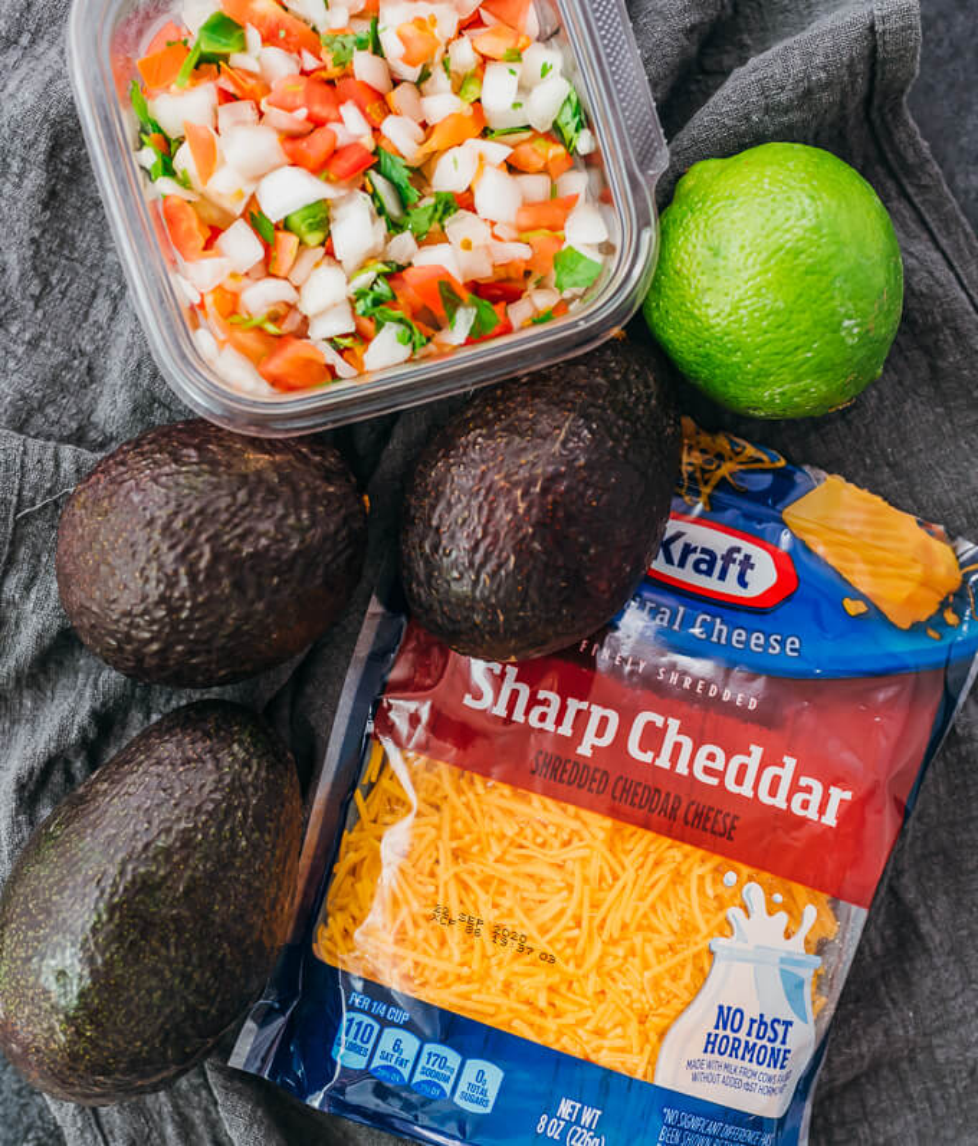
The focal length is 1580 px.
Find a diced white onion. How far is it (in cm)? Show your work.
Location: (291, 191)
Edges: (258, 197), (335, 186)
Size in the image = √((335 − 258)² + (197 − 186)²) = 78 px
Physical size ≈ 1.8 cm
Distance = focal length × physical size / size in the image = 1580 × 1.8 / 78 = 36.5 cm
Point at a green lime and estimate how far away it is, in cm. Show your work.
Location: (777, 282)
Edges: (762, 147), (791, 414)
Size in the image = √((791 − 762)² + (414 − 147)²) = 269 px
Physical size ≈ 6.6 cm
Distance = focal length × physical size / size in the image = 1580 × 6.6 / 269 = 38.8 cm
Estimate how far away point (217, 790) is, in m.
0.391
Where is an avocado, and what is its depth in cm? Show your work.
Location: (540, 505)
Edges: (442, 637), (646, 364)
Size in the image = √((646 − 442)² + (637 − 364)²) = 341 px
Physical size ≈ 8.3 cm
Distance = focal length × physical size / size in the image = 1580 × 8.3 / 341 = 38.5 cm
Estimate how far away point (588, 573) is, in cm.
38.4
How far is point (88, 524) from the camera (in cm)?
38.5
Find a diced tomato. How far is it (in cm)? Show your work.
Location: (295, 365)
Edges: (261, 364), (328, 367)
Size in the image = √((328 − 261)² + (367 − 364)²) = 67 px
Physical size ≈ 1.6 cm
Distance = focal length × physical size / size in the image = 1580 × 1.6 / 67 = 37.7 cm
